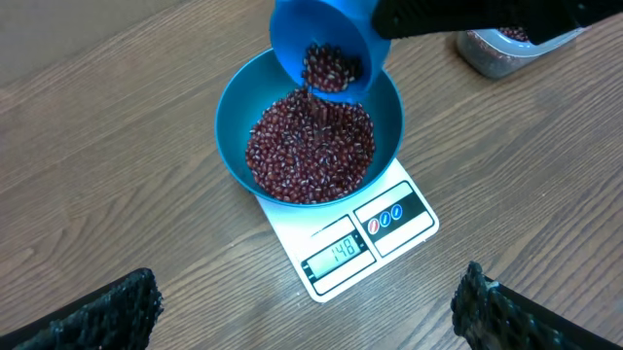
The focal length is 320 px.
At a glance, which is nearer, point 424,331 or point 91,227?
point 424,331

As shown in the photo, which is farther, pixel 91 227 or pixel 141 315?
pixel 91 227

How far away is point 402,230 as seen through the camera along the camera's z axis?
323 mm

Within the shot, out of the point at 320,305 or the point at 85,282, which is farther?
the point at 85,282

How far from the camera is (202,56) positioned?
1.445ft

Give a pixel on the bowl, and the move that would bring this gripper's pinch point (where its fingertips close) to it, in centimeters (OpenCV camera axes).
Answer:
(234, 126), offset (-7.6, -8.2, 21.5)

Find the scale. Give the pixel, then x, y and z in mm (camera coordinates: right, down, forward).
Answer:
(390,219), at (80, 45, 326)

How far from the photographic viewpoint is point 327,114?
33.3 centimetres

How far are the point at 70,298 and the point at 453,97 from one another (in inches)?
19.43

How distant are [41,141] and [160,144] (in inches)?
6.35

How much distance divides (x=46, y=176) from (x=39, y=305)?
0.502ft

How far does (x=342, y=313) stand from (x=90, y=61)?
0.480 m

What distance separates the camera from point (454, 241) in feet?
1.090

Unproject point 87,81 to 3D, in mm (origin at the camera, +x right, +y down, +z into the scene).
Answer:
(-315, -132, 436)

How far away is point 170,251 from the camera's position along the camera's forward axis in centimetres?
34.5

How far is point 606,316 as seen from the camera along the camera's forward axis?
301mm

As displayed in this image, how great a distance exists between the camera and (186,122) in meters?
0.403

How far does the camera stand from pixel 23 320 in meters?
0.328

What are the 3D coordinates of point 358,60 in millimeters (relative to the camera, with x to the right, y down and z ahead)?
(32, -81, 221)
